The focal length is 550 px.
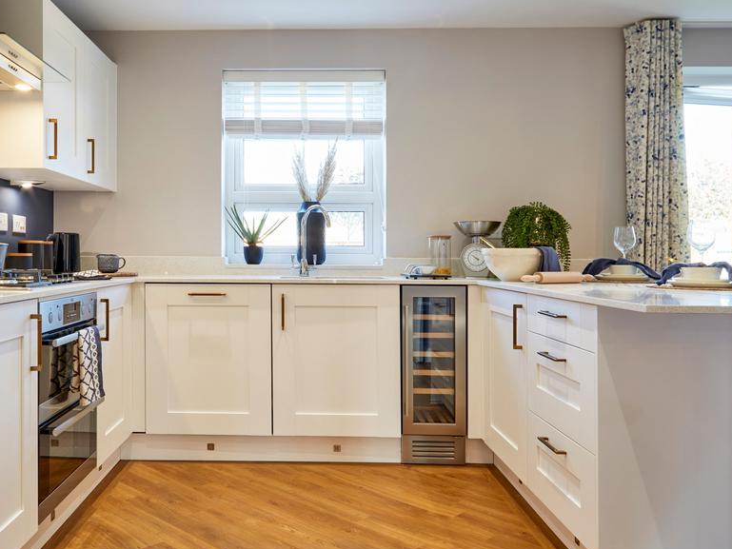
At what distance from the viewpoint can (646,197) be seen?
3.10 metres

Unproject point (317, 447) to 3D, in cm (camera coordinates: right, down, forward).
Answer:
(-24, 88, 278)

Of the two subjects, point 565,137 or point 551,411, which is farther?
point 565,137

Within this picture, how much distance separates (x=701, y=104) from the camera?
11.2 ft

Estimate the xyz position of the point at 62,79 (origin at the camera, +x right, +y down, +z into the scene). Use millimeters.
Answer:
(-1424, -916, 2621)

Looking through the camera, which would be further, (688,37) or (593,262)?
(688,37)

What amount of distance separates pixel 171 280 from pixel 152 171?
2.96 ft

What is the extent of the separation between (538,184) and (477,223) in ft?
1.74

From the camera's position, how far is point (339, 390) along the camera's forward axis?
8.86 ft

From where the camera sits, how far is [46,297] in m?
1.85

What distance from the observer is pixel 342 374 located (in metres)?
2.70

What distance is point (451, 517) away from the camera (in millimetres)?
2124

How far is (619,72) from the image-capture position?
3.23 m

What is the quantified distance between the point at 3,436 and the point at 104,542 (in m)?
0.61

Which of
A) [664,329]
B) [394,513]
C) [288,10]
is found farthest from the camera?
[288,10]

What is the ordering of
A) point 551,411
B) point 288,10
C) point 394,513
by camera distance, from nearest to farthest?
point 551,411 → point 394,513 → point 288,10

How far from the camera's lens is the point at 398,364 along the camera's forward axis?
2.69 meters

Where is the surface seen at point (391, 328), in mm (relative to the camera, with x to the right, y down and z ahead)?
(129, 268, 2703)

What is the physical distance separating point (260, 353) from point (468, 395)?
105 cm

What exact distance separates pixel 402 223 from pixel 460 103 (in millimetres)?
795

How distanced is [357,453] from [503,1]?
2486 millimetres

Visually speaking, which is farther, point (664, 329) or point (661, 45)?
point (661, 45)

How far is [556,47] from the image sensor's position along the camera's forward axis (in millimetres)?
3245
